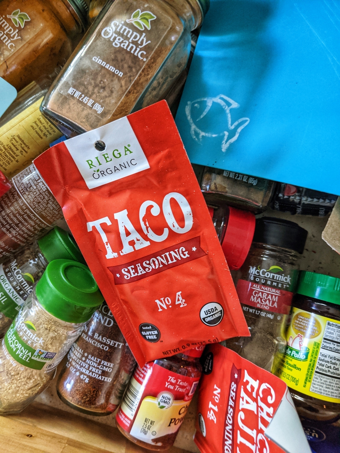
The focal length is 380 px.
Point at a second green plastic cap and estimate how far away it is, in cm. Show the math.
Location: (69, 291)
Edges: (46, 269), (92, 314)
Apparent size = √((92 - 46)² + (314 - 269)²) = 64 px
True size ≈ 4.2 cm
Depth = focal length × true size / apparent size = 380 × 4.2 / 64 = 24.9 cm
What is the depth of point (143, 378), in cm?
27.4
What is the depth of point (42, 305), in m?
0.247
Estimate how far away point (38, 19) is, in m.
0.258
